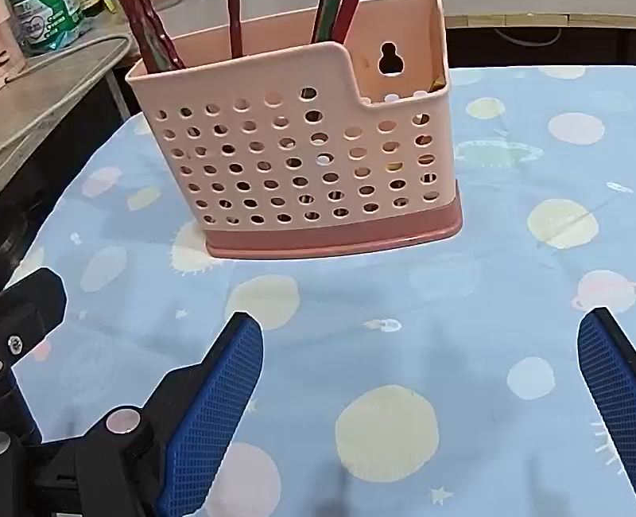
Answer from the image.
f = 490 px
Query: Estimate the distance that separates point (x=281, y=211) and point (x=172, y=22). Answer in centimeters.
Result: roughly 52.4 centimeters
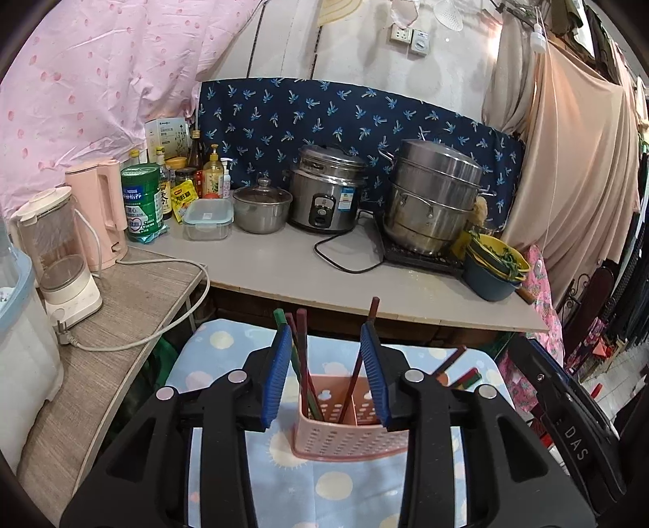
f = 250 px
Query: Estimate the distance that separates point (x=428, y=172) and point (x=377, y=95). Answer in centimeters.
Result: roughly 44.4 centimeters
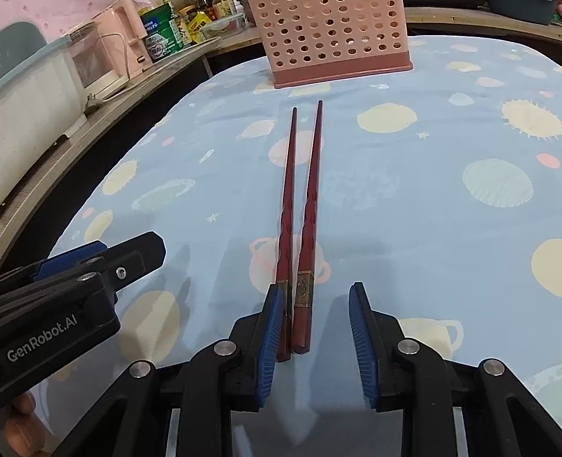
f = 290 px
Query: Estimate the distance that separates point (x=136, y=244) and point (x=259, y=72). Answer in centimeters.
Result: roughly 40.9 centimeters
